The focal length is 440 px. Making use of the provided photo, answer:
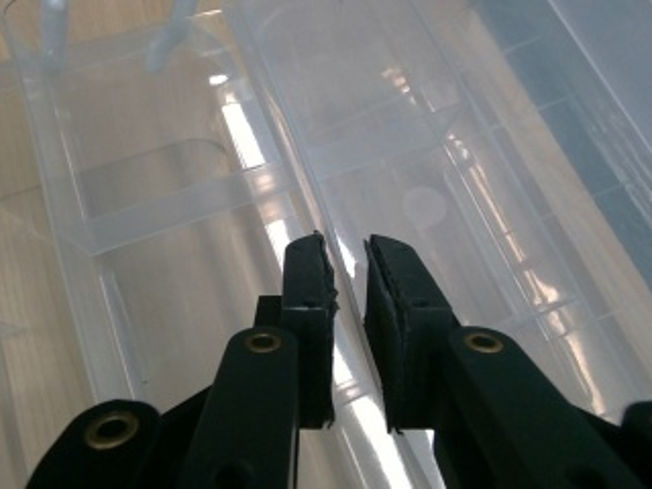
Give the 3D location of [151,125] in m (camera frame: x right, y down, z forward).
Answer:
(-0.124, -0.085, 0.308)

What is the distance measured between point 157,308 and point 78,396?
0.068 metres

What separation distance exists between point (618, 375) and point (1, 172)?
441mm

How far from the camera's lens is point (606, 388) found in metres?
0.300

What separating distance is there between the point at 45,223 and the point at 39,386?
0.105 meters

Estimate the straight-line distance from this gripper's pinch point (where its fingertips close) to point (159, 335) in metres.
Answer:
0.210

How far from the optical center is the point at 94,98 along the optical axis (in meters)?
0.310

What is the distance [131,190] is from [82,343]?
0.345ft

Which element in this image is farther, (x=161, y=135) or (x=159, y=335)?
(x=161, y=135)

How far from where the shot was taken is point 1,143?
289 millimetres

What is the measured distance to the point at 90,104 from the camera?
0.308 meters

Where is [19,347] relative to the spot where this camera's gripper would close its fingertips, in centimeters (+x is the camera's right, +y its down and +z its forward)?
(-19.2, 5.7, 14.9)

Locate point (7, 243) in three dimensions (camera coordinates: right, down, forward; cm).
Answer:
(-20.9, -0.1, 28.0)

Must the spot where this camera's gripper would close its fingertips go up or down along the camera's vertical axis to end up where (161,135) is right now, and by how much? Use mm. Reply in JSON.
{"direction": "up", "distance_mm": 83}

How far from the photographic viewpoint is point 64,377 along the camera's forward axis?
0.852 ft

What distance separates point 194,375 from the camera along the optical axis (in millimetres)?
272

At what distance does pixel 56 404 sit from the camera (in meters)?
0.255

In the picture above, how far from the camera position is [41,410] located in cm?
25.3

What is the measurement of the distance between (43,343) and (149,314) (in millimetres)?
64

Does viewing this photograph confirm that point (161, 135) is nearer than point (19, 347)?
No

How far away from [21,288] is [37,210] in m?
0.053

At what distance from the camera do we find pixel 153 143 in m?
0.306

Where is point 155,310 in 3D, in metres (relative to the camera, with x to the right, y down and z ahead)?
(-0.112, 0.044, 0.287)
